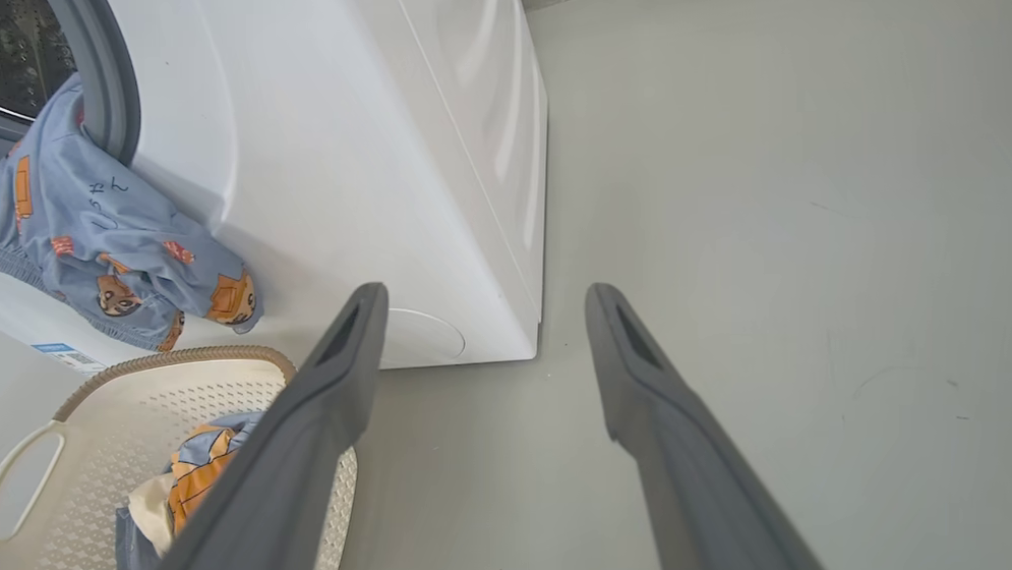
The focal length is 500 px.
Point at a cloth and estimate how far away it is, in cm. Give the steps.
Position in the image: (88, 236)
Edges: (12, 151), (175, 338)
Span in the image = sqrt((175 - 12)^2 + (338 - 151)^2) = 248 px
Real span ≈ 17.2 cm
Distance = focal length * real span / span in the image = 500 * 17.2 / 248 = 34.7 cm
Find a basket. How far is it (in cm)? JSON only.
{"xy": [120, 424], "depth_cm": 48.3}
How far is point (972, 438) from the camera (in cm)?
32.1
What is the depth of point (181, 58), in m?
0.266
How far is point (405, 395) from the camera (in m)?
0.495
